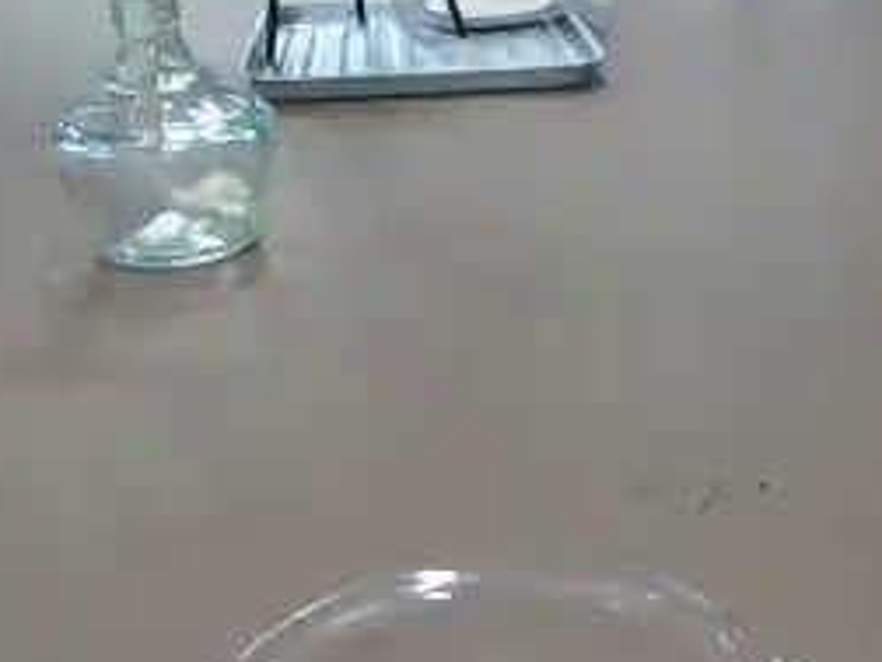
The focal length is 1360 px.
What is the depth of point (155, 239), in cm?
46.5
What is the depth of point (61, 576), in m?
0.289
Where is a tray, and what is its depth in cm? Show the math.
Location: (337, 57)
Edges: (242, 53), (595, 38)
Size in the image = √((595 − 242)² + (53 − 38)²) = 353 px
True size ≈ 20.4 cm
Depth = focal length × true size ÷ size in the image = 1360 × 20.4 ÷ 353 = 78.6 cm
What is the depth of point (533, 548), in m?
0.297
